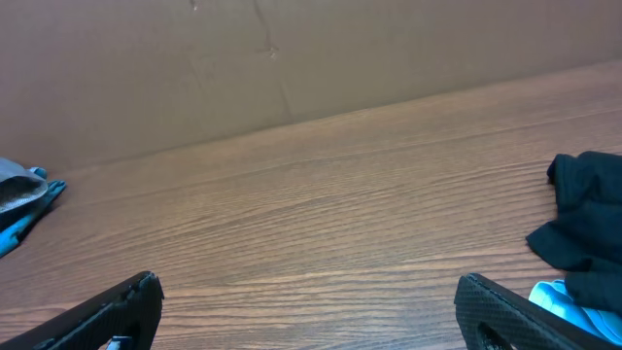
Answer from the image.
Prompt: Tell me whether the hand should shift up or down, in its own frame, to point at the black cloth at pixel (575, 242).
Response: down

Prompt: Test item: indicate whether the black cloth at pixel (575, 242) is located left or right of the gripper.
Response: right

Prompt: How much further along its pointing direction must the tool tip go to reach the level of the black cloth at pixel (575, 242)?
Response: 0.141 m

